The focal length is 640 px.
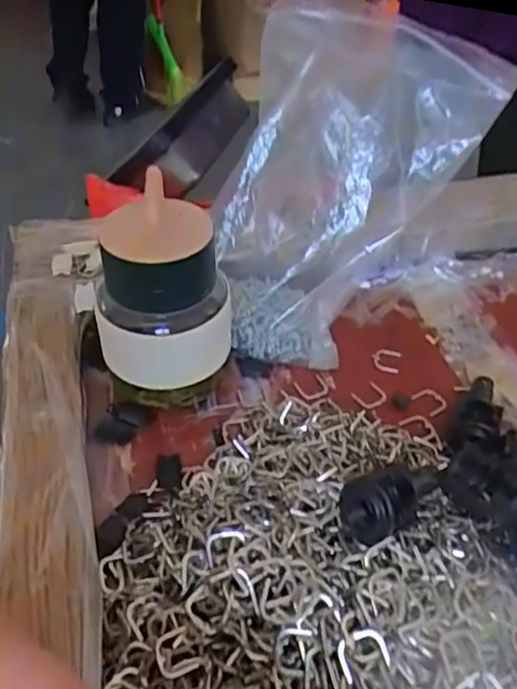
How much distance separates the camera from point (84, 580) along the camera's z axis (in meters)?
0.29

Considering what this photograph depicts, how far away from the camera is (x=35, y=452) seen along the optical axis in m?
0.34

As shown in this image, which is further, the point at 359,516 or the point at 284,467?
the point at 284,467

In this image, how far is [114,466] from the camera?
1.172 feet

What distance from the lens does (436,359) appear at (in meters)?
0.43

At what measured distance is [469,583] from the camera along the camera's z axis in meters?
0.27

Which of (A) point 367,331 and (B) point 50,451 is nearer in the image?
(B) point 50,451

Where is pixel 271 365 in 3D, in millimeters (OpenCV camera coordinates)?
(9, 14, 425)

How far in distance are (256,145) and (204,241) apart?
11.3 centimetres

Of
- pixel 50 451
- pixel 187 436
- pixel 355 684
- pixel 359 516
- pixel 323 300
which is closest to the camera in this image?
pixel 355 684

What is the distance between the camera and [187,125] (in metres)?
0.78

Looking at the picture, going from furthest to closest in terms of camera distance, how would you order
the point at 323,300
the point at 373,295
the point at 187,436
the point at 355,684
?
the point at 373,295 → the point at 323,300 → the point at 187,436 → the point at 355,684

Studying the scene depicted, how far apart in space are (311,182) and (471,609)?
0.926 ft

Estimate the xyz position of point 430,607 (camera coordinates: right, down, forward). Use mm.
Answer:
(68, 105, 257)

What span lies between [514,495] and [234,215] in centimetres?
23.4

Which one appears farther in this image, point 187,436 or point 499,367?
point 499,367

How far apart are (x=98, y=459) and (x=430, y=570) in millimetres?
185

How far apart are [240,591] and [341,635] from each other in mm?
45

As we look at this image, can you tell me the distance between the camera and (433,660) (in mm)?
246

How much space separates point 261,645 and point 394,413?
178 mm

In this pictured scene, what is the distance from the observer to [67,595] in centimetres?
28.5

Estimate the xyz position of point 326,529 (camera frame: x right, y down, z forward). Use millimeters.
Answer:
(30, 82, 283)

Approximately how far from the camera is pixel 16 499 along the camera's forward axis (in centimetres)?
31.7
